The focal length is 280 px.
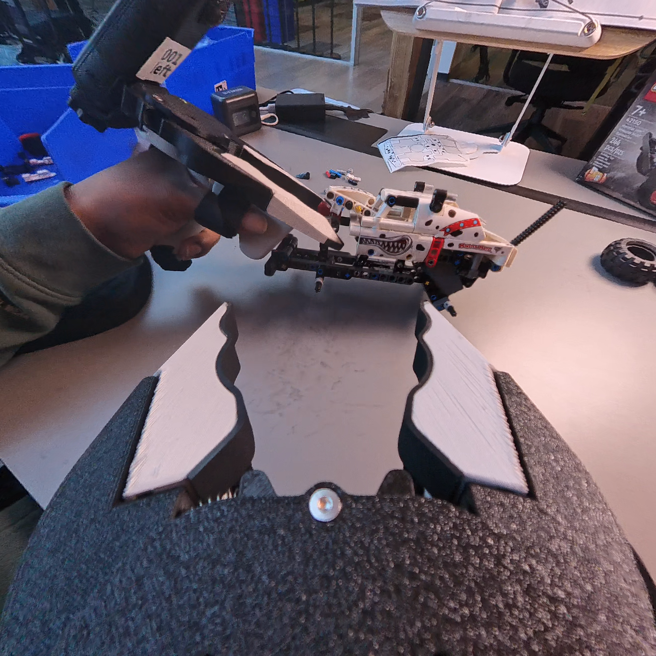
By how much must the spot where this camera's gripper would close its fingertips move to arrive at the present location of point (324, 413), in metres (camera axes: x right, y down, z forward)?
(-0.003, 0.083, 0.067)

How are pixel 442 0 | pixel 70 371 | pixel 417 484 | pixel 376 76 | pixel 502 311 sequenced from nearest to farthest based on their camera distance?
pixel 417 484
pixel 70 371
pixel 502 311
pixel 442 0
pixel 376 76

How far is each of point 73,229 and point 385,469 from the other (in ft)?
0.922

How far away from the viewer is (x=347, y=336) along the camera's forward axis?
26.3 cm

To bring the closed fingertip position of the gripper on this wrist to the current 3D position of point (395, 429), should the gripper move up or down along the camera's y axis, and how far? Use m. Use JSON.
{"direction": "down", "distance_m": 0.093}

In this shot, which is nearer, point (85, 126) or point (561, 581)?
point (561, 581)

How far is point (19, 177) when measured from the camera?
42.4 cm

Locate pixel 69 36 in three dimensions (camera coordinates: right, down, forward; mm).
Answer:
(-2212, -2499, 2356)

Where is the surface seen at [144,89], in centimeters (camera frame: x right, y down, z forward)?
(-11.2, -14.6, 16.8)

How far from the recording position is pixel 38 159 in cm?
44.5

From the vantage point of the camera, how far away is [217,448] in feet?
0.214

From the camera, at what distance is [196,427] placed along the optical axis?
70 millimetres

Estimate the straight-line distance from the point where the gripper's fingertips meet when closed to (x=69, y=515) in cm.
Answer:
12.2

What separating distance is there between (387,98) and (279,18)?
112.72 inches

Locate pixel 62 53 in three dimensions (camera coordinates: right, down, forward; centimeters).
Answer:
(-220.9, -228.9, 229.2)

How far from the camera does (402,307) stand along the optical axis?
284mm

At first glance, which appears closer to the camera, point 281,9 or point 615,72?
point 615,72

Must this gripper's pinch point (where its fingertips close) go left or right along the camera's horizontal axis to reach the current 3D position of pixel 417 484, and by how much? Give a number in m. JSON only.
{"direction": "right", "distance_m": 0.026}

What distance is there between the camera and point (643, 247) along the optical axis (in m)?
0.307

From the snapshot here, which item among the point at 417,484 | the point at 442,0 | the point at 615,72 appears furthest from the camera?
the point at 615,72

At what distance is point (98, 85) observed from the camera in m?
0.167

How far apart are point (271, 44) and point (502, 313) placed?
5.342 meters

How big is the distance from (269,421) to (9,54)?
314.0 cm

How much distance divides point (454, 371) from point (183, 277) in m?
0.304

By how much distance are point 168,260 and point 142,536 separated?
25.0cm

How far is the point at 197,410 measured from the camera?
75 millimetres

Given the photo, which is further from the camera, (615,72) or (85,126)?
(615,72)
